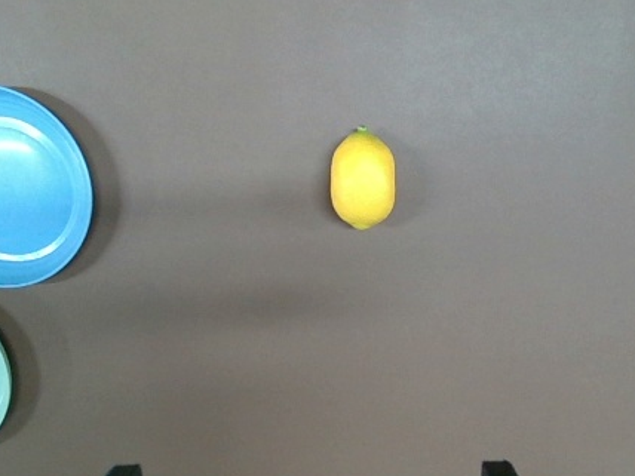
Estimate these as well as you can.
The spot at [123, 404] lies at roughly 628 mm from the camera.
Of the spot at [187, 407] and the spot at [423, 36], the one with the larger depth is the spot at [187, 407].
By my estimate, the spot at [214, 335] is 604 mm from the camera.
Straight-line distance, the spot at [123, 404] to the spot at [490, 134]: 475 mm.
The spot at [490, 134] has a depth from the camera of 539 mm.
